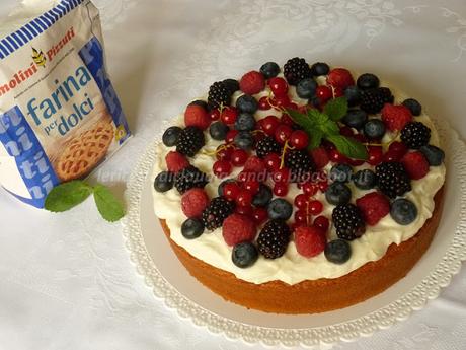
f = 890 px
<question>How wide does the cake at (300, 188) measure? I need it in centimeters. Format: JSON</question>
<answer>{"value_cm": 23}</answer>
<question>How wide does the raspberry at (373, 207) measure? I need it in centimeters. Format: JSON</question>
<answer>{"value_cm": 2}</answer>
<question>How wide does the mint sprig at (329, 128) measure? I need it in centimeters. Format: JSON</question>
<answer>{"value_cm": 5}</answer>
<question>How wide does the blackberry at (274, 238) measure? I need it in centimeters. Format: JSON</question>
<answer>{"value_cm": 2}</answer>
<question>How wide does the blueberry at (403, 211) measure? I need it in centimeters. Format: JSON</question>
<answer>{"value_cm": 2}</answer>
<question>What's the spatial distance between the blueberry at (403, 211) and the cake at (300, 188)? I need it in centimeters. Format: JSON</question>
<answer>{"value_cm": 8}</answer>
